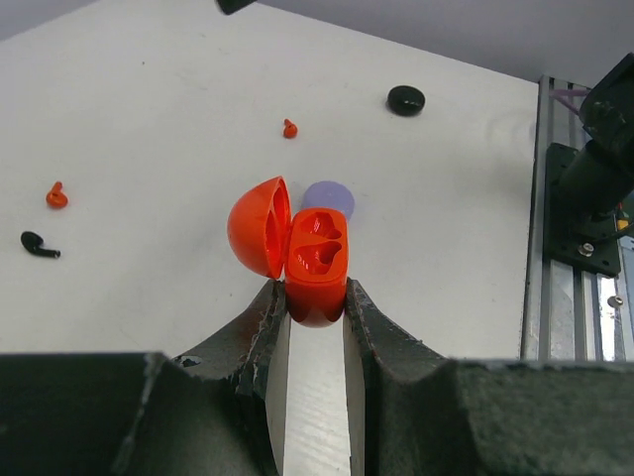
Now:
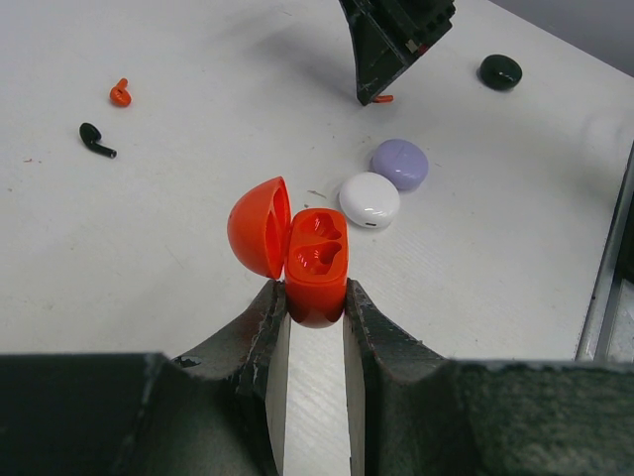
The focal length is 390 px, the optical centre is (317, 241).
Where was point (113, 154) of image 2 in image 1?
[57, 254]
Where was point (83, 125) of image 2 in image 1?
[24, 234]
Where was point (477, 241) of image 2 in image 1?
[413, 256]
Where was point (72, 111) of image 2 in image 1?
[11, 223]
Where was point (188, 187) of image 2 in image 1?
[134, 270]
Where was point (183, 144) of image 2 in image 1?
[123, 230]
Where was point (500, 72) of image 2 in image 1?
[406, 101]
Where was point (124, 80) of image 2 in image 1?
[58, 184]
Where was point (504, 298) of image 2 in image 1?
[447, 303]
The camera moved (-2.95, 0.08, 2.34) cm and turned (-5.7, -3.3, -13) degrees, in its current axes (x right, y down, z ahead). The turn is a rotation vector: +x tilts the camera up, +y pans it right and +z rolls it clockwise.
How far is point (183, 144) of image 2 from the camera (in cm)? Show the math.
Match in image 1: (123, 230)
Lens distortion: small
Without the rotation = (123, 230) rotated by (5.7, 3.3, 13) degrees = (159, 152)
Parallax in x = 159 - 183 = -24 px
Pixels from centre = 159 - 317 = -158 px
Depth = (focal length · move right - pixels from centre · move ahead) / parallax = (390 · (-2.95) - (-158) · 2.34) / (-24) = (-1150.5 - (-369.72)) / (-24) = -780.78 / (-24) = 32.5 cm
